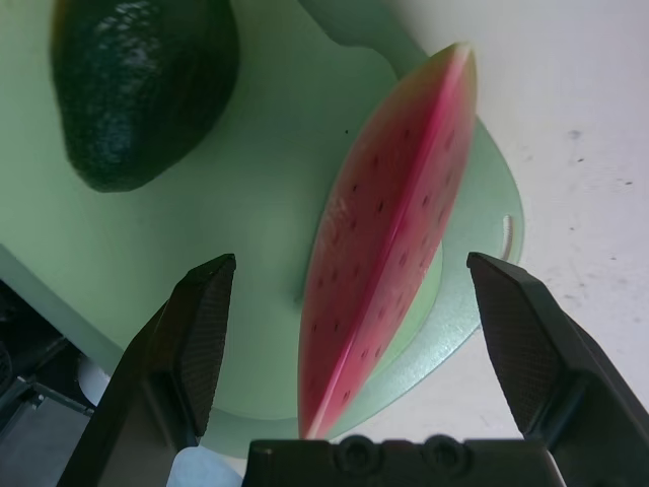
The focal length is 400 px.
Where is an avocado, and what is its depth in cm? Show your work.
Pixel: (145, 68)
Edges: (57, 95), (229, 95)
Apparent span = 229 - 57 = 172 px
Physical span ~ 6.0 cm
Distance from the camera = focal length * physical span / apparent span = 400 * 6.0 / 172 = 14.0 cm
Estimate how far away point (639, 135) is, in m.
0.152
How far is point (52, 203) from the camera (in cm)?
19.1
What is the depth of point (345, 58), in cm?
15.8
